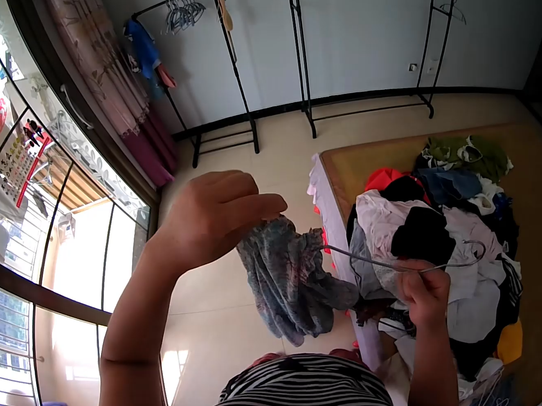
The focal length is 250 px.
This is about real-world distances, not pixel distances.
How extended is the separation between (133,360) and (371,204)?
858mm

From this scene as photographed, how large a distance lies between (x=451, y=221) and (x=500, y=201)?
389 millimetres

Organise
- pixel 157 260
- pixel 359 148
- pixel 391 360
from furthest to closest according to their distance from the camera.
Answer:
pixel 359 148, pixel 391 360, pixel 157 260

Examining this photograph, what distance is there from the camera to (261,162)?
1835 millimetres

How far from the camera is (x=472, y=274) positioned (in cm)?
57.6

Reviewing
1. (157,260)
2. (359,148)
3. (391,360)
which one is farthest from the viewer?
(359,148)

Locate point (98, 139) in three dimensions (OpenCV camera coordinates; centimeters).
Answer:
(-99.7, -36.3, 116.5)

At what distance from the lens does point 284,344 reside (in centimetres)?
119.4

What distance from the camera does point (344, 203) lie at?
0.996 metres

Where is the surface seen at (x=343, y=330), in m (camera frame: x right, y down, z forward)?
(0.398, 0.720, 1.250)

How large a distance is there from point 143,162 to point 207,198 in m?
1.556

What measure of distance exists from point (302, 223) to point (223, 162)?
0.881 meters

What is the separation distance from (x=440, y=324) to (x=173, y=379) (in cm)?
150.5

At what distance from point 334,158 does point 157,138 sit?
1266 mm

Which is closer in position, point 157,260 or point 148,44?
point 157,260

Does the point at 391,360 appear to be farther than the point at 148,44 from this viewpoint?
No

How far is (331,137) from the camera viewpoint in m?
1.921

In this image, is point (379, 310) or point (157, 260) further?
point (379, 310)

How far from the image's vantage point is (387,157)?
1053 mm

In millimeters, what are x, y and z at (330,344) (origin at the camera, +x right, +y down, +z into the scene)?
(319, 785, 1204)

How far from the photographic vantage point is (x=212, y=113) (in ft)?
6.487

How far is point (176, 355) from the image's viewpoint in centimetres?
124.0

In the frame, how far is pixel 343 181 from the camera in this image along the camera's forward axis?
3.427 ft
